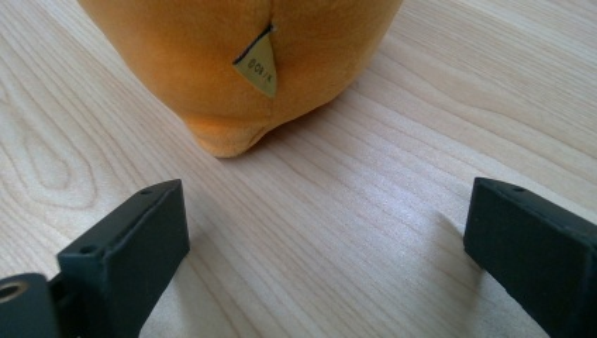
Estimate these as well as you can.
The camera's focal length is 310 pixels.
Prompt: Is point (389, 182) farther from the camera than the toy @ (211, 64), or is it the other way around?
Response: Point (389, 182) is more distant.

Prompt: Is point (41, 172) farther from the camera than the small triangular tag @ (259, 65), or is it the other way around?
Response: Point (41, 172) is more distant.

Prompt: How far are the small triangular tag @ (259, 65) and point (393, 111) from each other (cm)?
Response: Estimated: 7.3 centimetres.

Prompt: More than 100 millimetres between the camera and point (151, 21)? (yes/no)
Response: no

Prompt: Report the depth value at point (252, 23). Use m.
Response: Depth: 0.061 metres.

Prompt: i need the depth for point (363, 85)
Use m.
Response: Around 0.132 metres.

